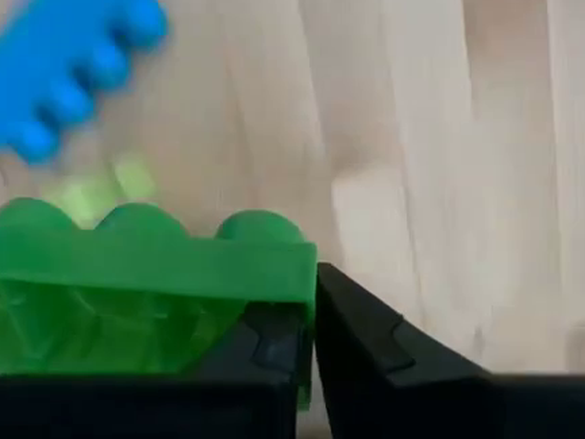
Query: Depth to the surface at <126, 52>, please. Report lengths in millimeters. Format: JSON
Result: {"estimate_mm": 249}
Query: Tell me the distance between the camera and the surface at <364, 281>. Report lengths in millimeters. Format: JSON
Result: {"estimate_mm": 310}
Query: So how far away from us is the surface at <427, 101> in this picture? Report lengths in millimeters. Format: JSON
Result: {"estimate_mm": 278}
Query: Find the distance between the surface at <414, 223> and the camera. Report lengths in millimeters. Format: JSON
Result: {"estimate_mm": 299}
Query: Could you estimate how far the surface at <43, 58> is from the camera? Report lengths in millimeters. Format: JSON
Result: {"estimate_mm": 232}
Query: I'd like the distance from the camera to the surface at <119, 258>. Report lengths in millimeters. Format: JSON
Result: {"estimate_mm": 90}
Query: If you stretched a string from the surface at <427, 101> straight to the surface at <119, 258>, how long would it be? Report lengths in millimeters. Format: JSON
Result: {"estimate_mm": 237}
